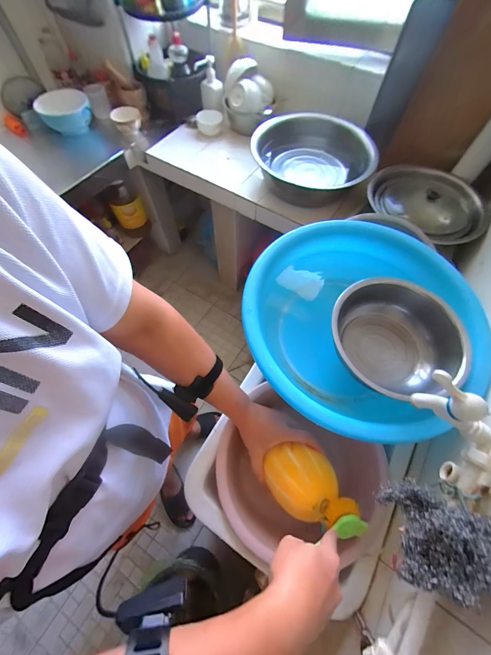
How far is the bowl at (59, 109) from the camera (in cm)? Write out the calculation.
Edge pixels: (33, 109), (91, 109)
True span ≈ 21.9 cm
Apparent span = 91 - 33 = 58 px
Focal length ≈ 260 px
Depth = focal length * true span / apparent span = 260 * 21.9 / 58 = 98.2 cm
